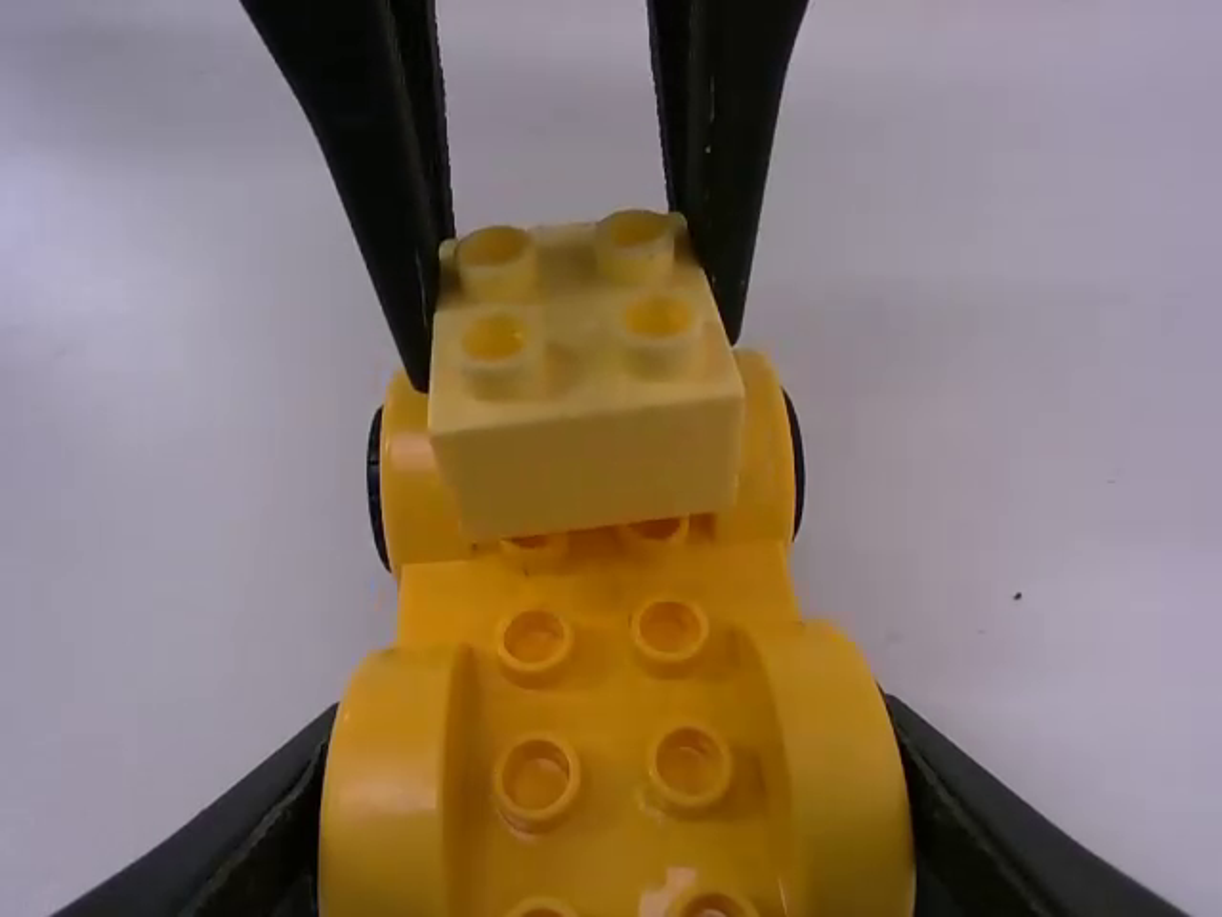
The estimated depth of the block at (587,383) from the camera is 8.0cm.
